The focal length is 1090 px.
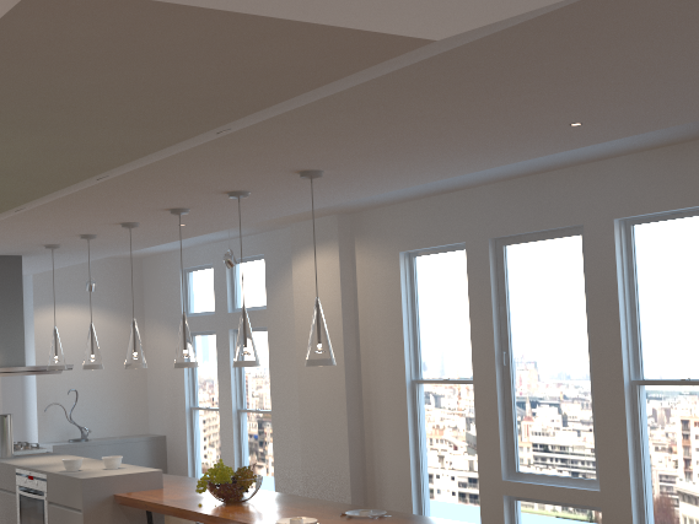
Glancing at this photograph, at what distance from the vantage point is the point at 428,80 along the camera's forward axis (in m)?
3.77

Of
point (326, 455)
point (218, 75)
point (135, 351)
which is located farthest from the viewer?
point (326, 455)

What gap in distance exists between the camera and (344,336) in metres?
8.90

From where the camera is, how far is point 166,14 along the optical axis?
2012mm

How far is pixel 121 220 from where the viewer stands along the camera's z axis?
7.12 metres

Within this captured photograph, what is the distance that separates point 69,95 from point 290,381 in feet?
24.0

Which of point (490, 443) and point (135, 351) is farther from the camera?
point (490, 443)

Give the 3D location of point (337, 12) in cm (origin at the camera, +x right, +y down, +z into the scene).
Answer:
(-3, -49, 217)

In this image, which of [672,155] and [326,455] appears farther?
[326,455]

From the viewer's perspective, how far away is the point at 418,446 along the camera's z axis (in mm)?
8421

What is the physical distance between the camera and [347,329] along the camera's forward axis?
8921 mm

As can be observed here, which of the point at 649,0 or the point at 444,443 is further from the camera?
the point at 444,443

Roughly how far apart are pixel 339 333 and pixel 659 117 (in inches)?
181

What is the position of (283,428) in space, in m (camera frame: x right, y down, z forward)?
(-0.60, 1.51, 9.83)

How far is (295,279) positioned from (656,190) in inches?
144

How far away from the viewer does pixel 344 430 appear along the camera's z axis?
8872mm

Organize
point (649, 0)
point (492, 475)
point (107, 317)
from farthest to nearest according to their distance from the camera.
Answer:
point (107, 317)
point (492, 475)
point (649, 0)

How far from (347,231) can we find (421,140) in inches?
163

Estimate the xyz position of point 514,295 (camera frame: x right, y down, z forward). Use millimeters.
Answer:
(1125, 231, 7652)

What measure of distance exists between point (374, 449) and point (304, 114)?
5.03 m

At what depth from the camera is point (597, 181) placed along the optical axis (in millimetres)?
6980

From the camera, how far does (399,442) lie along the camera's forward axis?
8501 mm

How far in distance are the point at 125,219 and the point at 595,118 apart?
11.4ft
